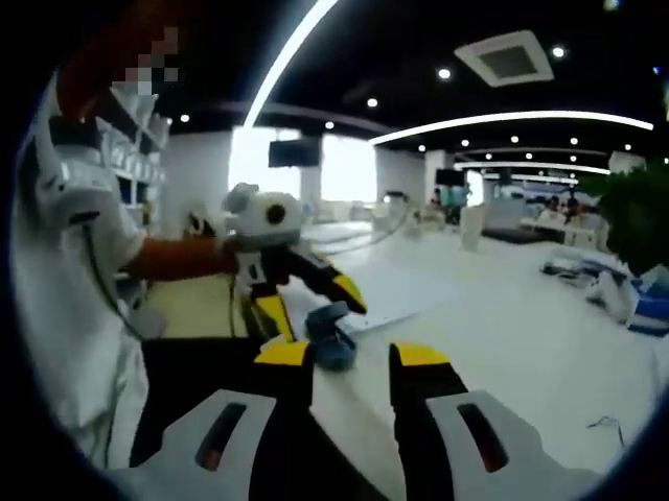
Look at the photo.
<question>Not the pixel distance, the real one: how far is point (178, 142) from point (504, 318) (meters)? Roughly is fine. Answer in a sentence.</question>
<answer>The estimated distance from point (504, 318) to point (178, 142) is 5.08 meters.</answer>
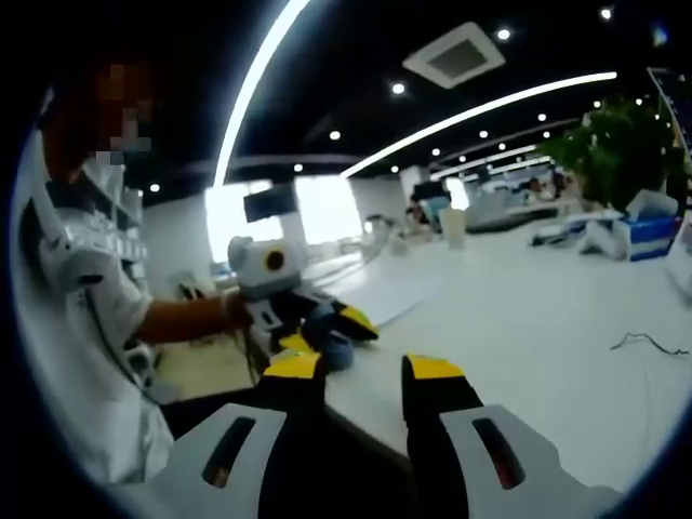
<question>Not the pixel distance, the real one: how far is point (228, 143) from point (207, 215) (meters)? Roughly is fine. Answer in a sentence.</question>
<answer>The estimated distance from point (207, 215) to point (228, 143) is 1.83 meters.</answer>
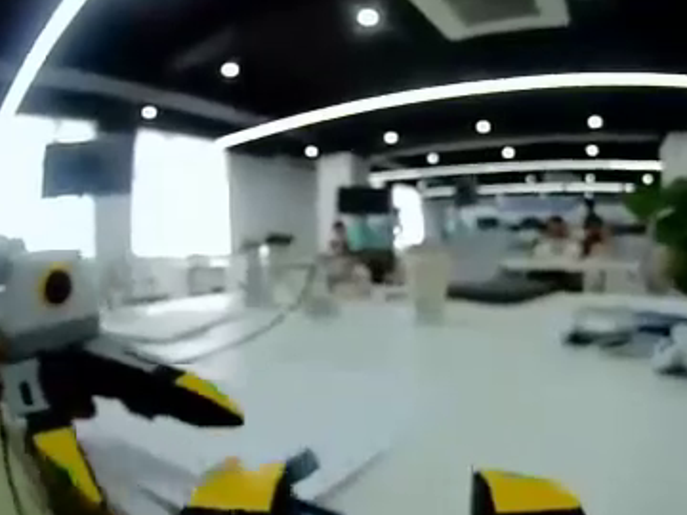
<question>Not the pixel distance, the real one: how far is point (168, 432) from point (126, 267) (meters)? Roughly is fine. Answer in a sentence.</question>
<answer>The estimated distance from point (126, 267) to point (168, 432) is 4.69 meters.</answer>
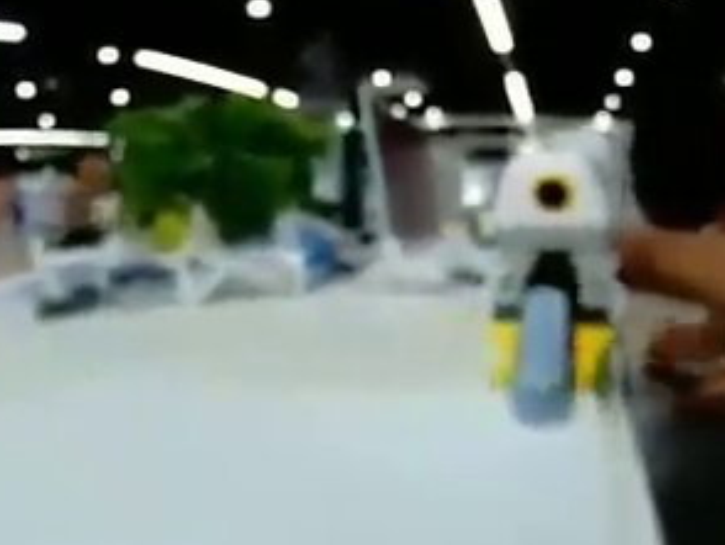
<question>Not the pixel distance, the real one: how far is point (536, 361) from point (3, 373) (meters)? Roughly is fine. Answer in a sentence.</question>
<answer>The estimated distance from point (3, 373) to point (536, 361) is 0.36 meters.</answer>
